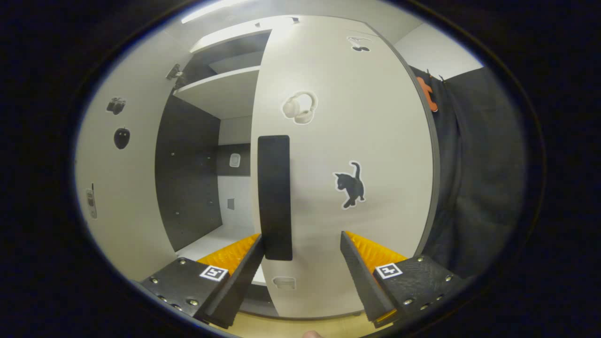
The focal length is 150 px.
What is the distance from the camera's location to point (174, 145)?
0.259m

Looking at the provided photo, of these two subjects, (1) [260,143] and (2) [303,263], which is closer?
(1) [260,143]

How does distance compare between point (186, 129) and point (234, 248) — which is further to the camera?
point (186, 129)

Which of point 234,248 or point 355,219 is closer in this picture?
point 234,248

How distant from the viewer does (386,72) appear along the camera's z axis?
0.509 feet

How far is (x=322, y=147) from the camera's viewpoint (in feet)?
0.534

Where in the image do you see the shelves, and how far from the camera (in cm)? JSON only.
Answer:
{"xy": [220, 91], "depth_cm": 28.5}

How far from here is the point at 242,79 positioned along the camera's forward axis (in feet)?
0.831

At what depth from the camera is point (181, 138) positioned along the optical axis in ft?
0.931

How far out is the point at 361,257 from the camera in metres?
0.090

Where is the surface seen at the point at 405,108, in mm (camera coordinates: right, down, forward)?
(148, -103, 156)

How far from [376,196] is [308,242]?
0.105 m

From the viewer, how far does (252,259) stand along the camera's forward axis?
0.330 feet

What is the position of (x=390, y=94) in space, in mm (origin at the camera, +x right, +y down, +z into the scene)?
(126, -126, 157)

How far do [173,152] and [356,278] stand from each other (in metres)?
0.414

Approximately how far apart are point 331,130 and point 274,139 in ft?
0.229

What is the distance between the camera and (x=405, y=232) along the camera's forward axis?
16.1 centimetres

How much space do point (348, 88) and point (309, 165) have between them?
0.410 ft
